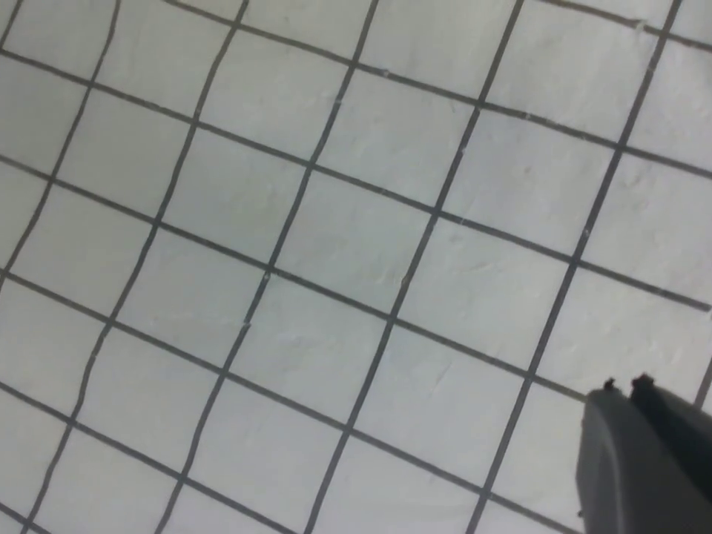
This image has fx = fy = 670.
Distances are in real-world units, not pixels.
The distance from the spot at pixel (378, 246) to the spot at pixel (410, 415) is 5.8cm.
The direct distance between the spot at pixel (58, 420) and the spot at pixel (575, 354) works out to 18.5cm.
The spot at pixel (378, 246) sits 23.1cm from the camera.
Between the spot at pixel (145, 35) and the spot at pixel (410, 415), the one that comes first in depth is the spot at pixel (410, 415).
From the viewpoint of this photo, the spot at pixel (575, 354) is 21.2cm away.
